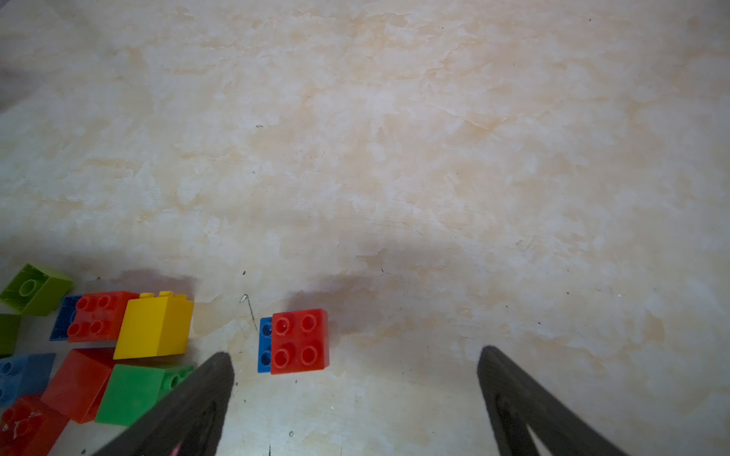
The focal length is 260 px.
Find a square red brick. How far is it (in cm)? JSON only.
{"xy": [300, 341], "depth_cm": 15.4}
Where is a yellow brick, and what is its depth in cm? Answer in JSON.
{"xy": [154, 330], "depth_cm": 18.7}
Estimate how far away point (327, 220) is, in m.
0.24
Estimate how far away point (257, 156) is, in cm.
27.9
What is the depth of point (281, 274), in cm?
22.8
